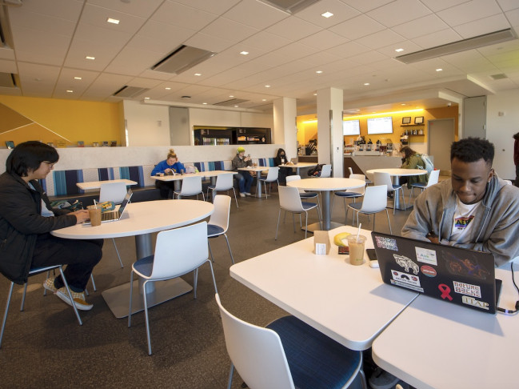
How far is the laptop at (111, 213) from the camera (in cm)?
226.2
